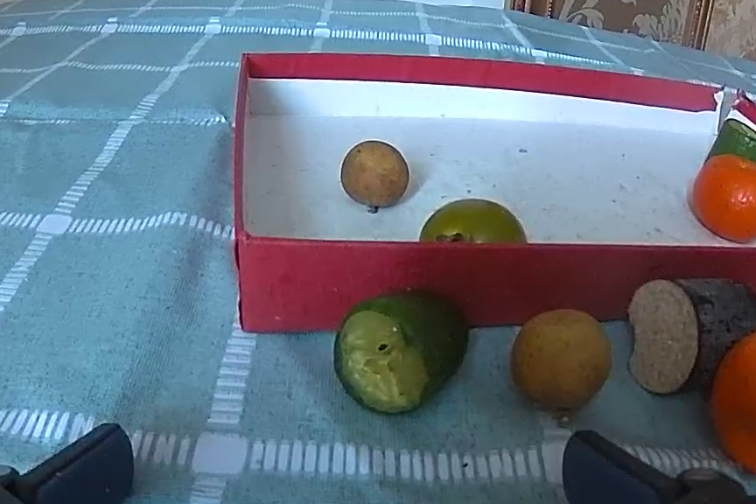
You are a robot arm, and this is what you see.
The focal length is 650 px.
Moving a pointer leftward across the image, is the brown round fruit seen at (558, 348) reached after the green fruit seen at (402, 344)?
No.
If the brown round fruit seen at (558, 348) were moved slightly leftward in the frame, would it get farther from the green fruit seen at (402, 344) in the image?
No.
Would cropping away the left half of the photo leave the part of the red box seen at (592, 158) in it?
Yes.
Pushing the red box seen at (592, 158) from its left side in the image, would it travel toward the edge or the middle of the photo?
The edge.
